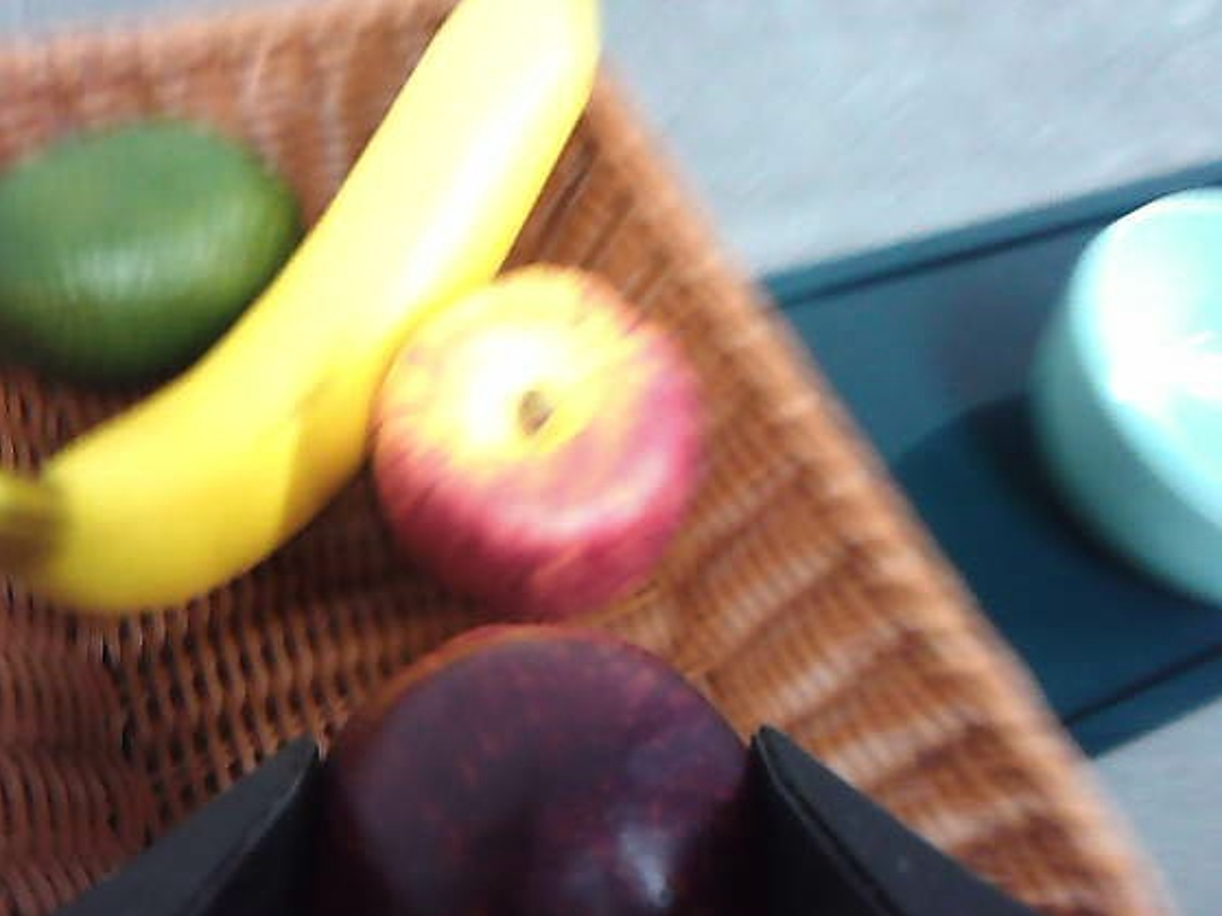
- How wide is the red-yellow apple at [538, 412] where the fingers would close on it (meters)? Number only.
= 0.066
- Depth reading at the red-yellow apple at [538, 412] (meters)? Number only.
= 0.194
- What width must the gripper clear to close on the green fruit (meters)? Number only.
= 0.070
